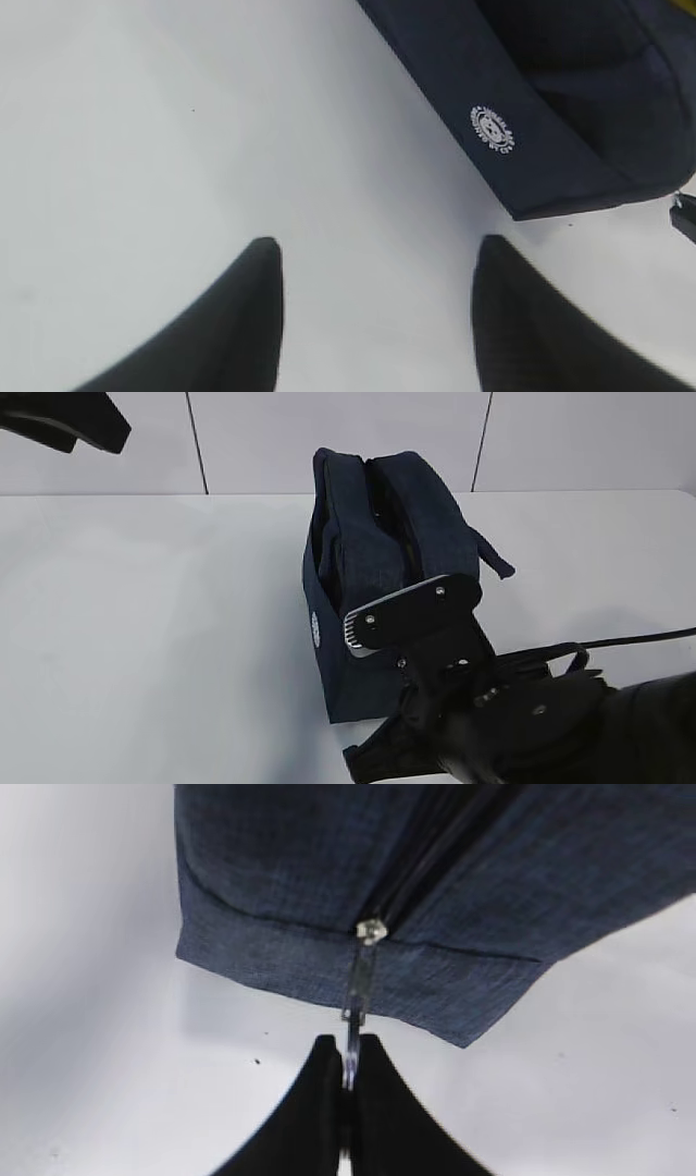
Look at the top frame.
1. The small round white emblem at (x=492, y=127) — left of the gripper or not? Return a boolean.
false
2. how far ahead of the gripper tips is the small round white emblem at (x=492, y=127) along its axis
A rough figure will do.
22cm
